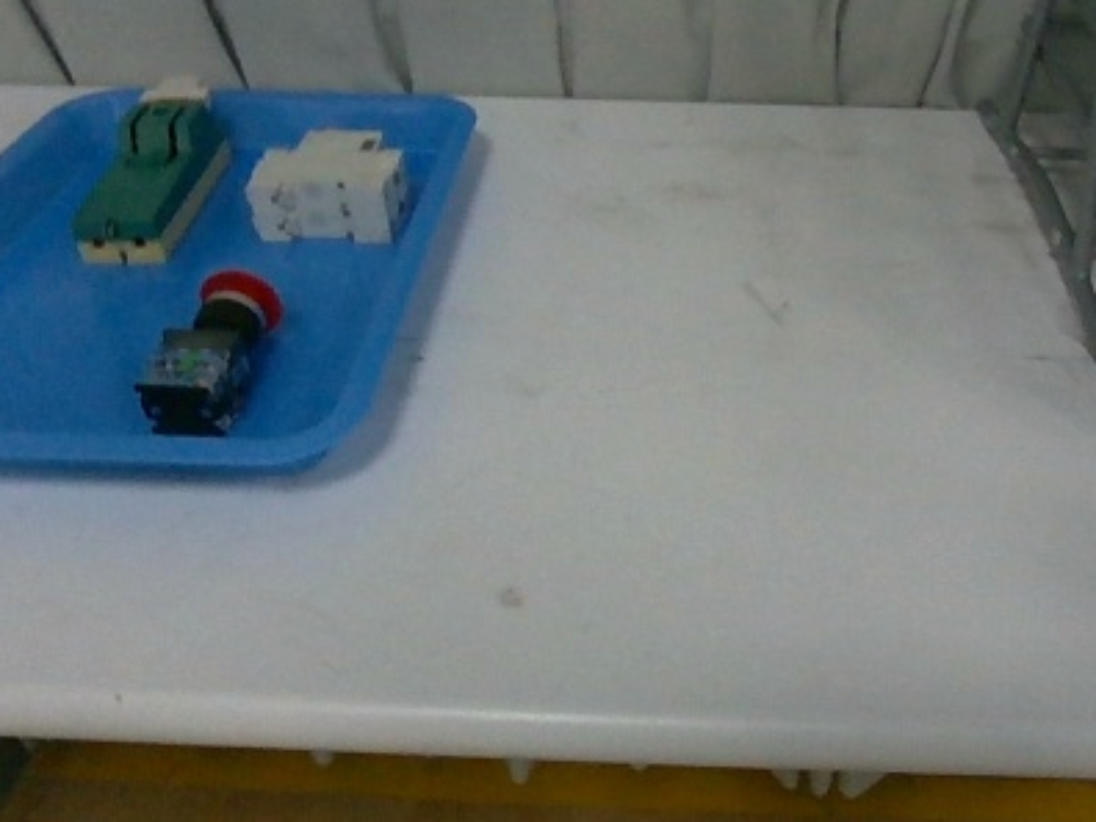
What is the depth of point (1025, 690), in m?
0.374
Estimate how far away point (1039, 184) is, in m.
0.633
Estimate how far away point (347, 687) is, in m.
0.381
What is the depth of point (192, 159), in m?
0.621
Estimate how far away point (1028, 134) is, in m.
0.700
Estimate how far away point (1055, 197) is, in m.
0.613
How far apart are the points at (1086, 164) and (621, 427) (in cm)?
26.9
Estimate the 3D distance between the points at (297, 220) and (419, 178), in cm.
7.1
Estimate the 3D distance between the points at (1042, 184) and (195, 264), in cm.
47.8
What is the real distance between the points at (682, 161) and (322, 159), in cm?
23.1
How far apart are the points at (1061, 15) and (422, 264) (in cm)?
39.6
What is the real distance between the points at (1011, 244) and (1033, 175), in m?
0.050
